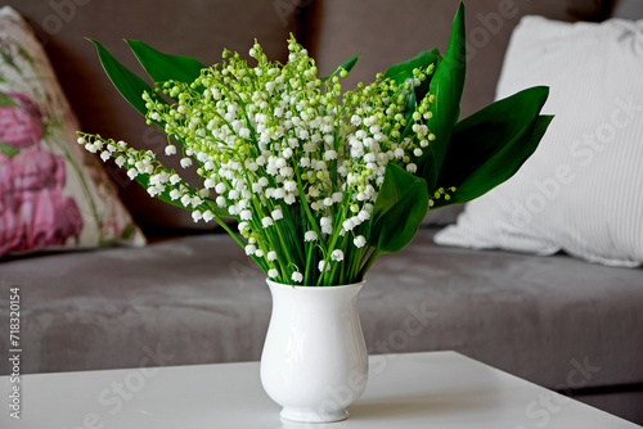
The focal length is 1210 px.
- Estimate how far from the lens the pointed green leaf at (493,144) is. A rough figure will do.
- ~93 centimetres.
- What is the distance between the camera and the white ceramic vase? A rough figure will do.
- ~92 centimetres.
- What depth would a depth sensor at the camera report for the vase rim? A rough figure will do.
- ~91 centimetres.
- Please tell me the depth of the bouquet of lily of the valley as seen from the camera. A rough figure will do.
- ~89 centimetres.
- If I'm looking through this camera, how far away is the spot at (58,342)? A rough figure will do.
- ~126 centimetres.
